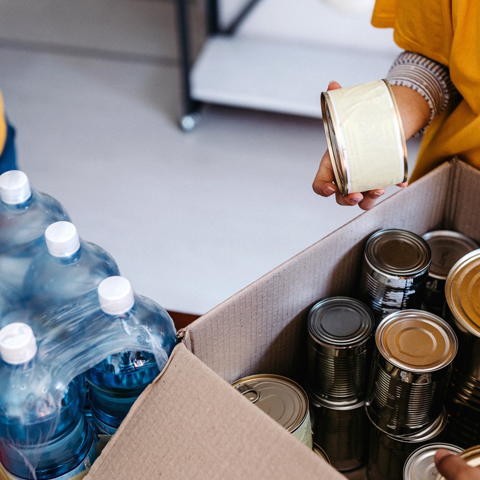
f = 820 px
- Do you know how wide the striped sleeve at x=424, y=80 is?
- about 0.090 meters
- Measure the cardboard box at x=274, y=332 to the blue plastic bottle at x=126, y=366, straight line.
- about 0.201 meters
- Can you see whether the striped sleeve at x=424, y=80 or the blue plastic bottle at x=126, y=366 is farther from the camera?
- the striped sleeve
